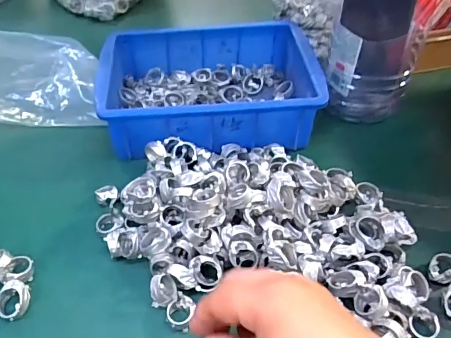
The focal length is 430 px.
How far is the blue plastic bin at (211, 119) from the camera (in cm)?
52.3
